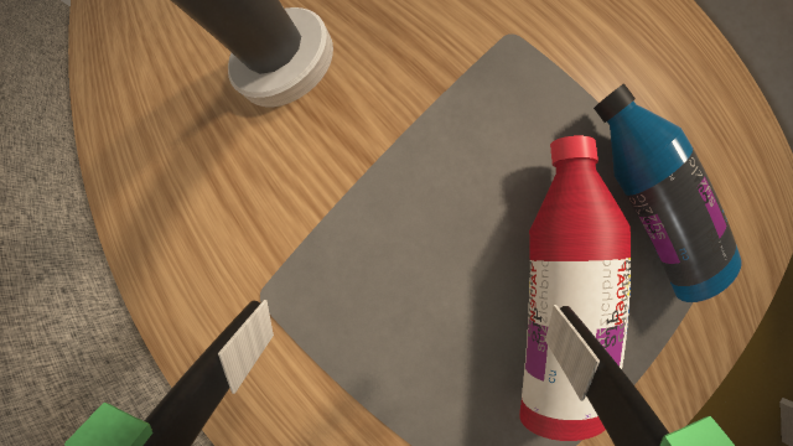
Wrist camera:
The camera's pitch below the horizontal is 83 deg.
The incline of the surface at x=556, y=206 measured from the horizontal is 62 deg.
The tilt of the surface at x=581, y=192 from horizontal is 35 deg.
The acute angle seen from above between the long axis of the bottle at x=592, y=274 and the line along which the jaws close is 89 deg.
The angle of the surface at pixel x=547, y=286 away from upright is 28 deg.
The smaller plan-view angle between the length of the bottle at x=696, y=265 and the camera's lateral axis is 55 deg.
